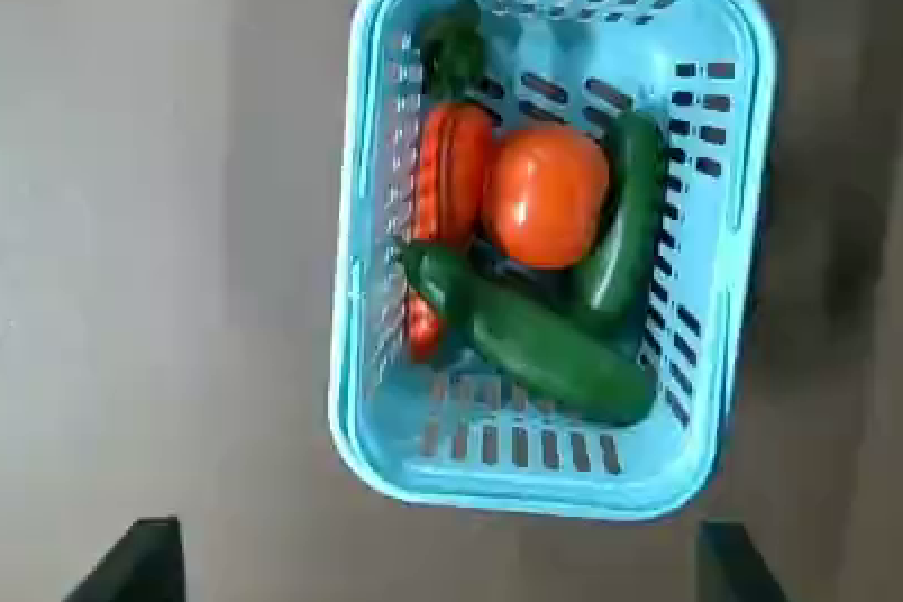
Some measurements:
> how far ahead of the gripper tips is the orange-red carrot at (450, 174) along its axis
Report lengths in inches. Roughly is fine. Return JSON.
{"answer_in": 15}
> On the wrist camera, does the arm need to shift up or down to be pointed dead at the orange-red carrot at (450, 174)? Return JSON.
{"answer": "up"}
